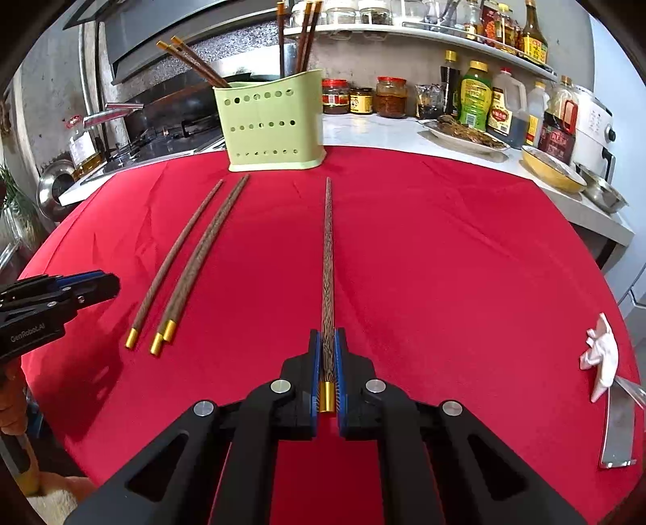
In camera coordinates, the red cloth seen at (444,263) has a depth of 0.182 m.
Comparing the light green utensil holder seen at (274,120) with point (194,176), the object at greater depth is point (194,176).
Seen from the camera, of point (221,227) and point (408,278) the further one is point (221,227).
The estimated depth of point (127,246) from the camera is 0.223 m.
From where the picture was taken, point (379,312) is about 0.155 m away.
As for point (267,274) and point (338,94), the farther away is point (338,94).
